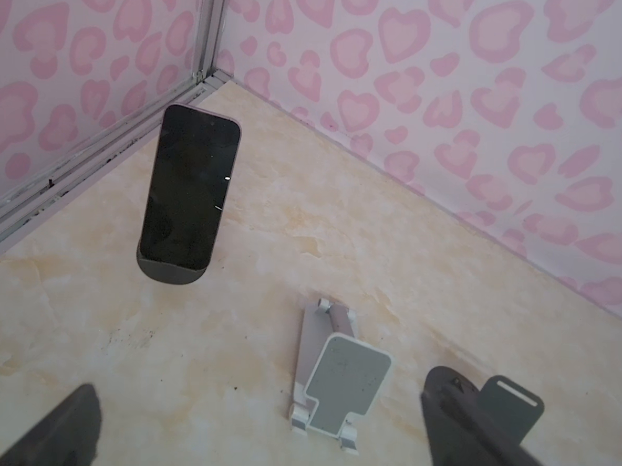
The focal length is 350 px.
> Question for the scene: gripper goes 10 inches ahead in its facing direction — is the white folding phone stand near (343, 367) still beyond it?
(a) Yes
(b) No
(b)
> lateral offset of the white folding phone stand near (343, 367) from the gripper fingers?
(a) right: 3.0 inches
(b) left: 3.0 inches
(a)
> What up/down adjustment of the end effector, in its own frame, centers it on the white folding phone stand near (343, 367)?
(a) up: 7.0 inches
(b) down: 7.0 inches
(b)
